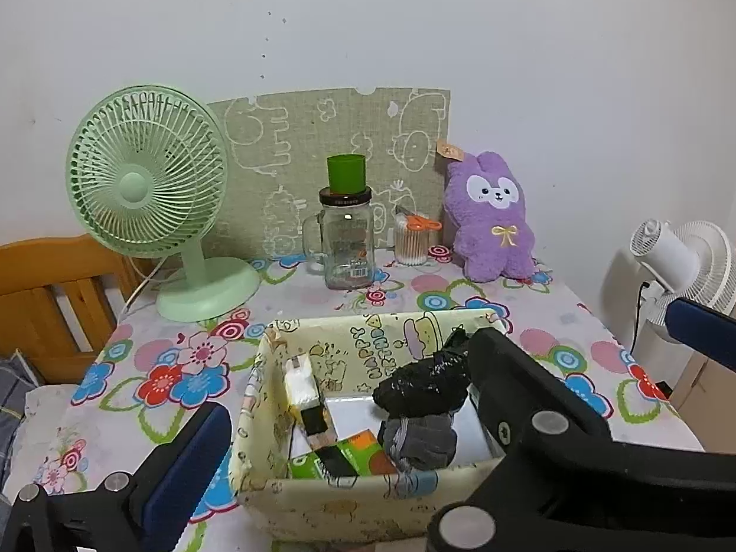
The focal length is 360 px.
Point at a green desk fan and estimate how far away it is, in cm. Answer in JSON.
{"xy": [147, 159], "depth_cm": 30.6}
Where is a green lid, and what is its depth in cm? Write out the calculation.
Pixel: (347, 170)
Edges: (328, 174), (365, 173)
Apparent size = sqrt((365 - 328)^2 + (174 - 173)^2) = 37 px
Physical size: about 4.9 cm
Distance from the camera = focal length * physical size / apparent size = 360 * 4.9 / 37 = 47.7 cm
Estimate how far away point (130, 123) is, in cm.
28.2
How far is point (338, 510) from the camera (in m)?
0.181
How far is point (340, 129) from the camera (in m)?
0.537
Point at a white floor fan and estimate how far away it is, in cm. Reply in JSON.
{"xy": [678, 258], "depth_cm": 54.4}
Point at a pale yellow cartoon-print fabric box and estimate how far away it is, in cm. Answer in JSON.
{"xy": [354, 351], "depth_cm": 30.5}
